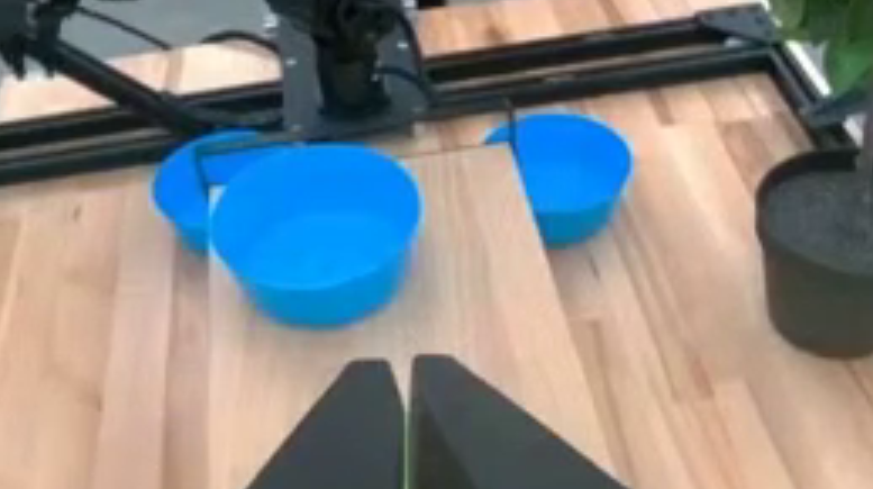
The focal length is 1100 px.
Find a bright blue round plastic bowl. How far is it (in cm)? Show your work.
Position in the image: (321, 210)
Edge pixels: (214, 236), (412, 236)
Size in pixels = 412 − 214 = 198 px
Actual size ≈ 11.1 cm
Depth = focal length × actual size ÷ size in pixels = 1100 × 11.1 ÷ 198 = 61.7 cm
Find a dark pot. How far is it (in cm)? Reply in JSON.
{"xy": [837, 305], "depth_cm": 67.6}
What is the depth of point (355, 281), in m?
0.564
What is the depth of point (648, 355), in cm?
74.6
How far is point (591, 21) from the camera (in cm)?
103.8
